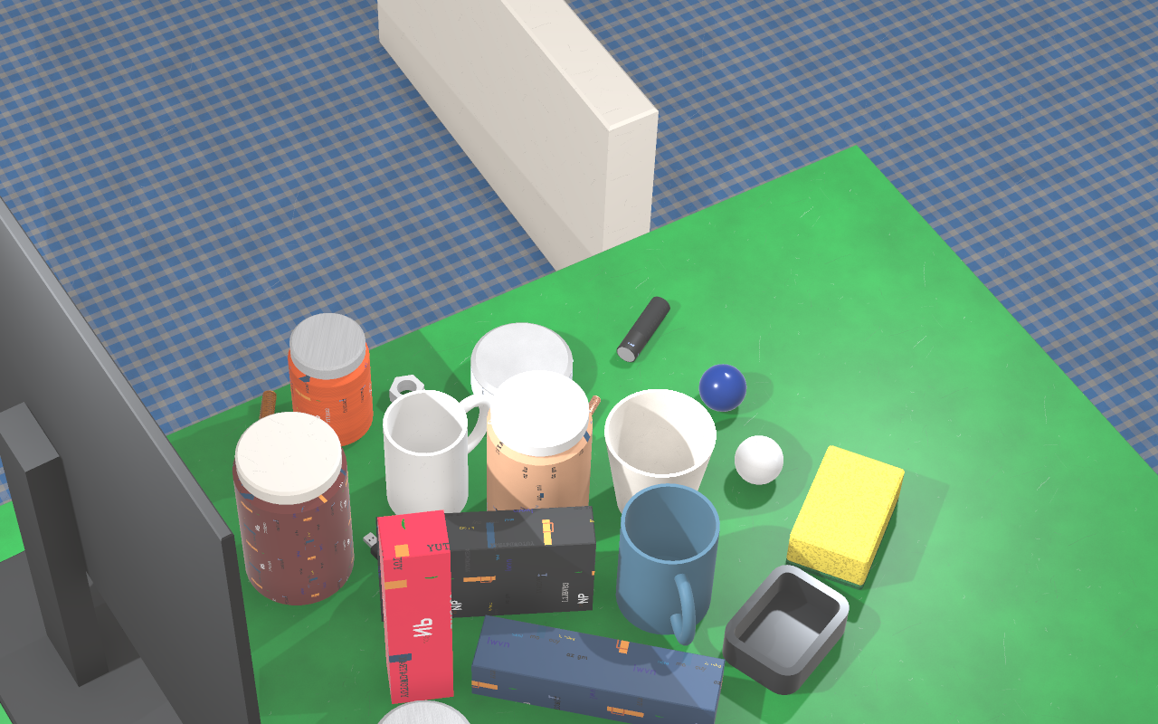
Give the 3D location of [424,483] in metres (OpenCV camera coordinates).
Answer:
(-0.121, 0.095, 1.879)

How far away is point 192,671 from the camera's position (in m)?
1.533

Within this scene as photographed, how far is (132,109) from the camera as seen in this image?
139.59 inches

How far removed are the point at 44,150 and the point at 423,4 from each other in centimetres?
59.5

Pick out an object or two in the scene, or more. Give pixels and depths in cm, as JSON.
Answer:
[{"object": "sponge", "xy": [845, 517], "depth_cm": 189.0}, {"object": "jar", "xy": [293, 508], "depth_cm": 177.1}]

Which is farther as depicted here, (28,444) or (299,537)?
(299,537)

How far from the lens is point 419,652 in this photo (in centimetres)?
176.7

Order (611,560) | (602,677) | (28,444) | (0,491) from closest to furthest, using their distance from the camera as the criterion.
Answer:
(28,444) → (602,677) → (611,560) → (0,491)

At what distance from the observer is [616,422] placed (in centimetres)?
189.9

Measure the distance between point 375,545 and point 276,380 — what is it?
1.358 metres

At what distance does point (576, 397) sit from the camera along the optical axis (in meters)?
1.829

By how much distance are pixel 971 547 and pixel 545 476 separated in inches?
14.18

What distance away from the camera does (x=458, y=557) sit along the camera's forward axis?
1804mm

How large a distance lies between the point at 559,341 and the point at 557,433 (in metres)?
0.210

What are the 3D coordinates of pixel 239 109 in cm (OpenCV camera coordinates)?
(-50.3, -37.5, 355.2)

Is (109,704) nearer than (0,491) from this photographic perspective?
Yes

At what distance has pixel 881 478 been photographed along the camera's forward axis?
191.5 cm

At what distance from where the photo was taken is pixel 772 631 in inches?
73.43
